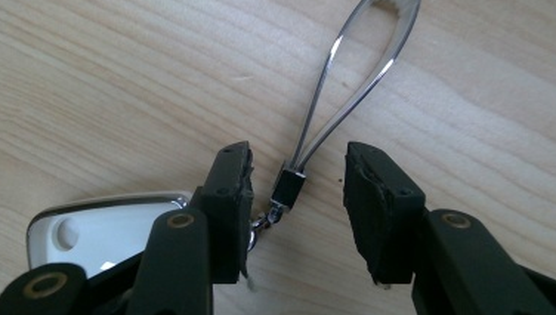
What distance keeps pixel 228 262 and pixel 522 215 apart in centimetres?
11.9

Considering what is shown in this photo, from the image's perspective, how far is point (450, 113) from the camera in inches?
4.88

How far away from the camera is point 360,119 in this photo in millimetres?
125

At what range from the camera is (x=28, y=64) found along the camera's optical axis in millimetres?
125

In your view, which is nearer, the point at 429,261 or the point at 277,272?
the point at 429,261

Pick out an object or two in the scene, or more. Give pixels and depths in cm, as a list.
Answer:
- small black clasp [286, 188]: 12.0 cm

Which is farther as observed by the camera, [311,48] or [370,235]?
[311,48]

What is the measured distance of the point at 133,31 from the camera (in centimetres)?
12.3

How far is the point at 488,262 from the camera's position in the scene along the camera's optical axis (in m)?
0.059

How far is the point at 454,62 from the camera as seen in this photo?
0.400ft

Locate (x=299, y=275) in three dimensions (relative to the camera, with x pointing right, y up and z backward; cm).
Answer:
(0.9, -4.8, -13.2)

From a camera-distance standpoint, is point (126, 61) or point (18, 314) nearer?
point (18, 314)

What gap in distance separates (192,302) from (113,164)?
97 mm

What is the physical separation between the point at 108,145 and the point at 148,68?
3.5 centimetres

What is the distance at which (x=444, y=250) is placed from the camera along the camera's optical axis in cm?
6.2

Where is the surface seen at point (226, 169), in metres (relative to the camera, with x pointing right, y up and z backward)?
(-0.013, -0.003, -0.083)

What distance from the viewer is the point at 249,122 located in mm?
126
